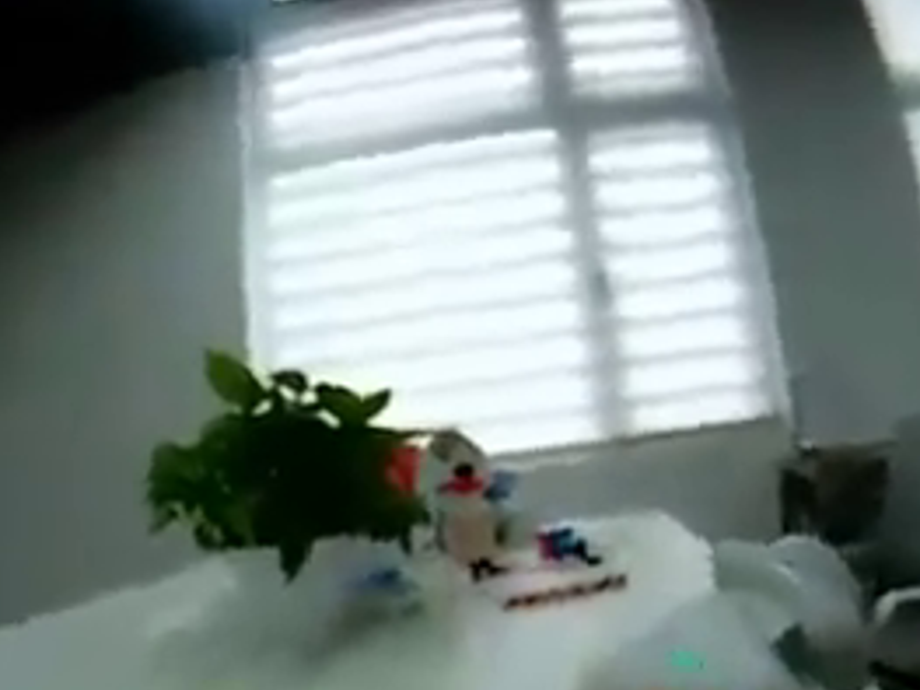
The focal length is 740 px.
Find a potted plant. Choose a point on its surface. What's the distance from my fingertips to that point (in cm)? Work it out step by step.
Where the fingertips would meet: at (441, 672), depth ≈ 12.4 cm
Potted plant: at (292, 485), depth ≈ 90.2 cm
Forward = object depth − fingertip depth = 90.2 − 12.4 = 77.8 cm
Right of the fingertips ≈ -20.1 cm
Down from the fingertips ≈ 7.2 cm
Straight-line distance = √(forward² + right² + down²) = √(77.8² + (-20.1)² + 7.2²) = 80.7 cm
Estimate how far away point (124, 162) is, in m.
2.573
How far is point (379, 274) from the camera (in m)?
2.450
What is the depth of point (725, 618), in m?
0.174
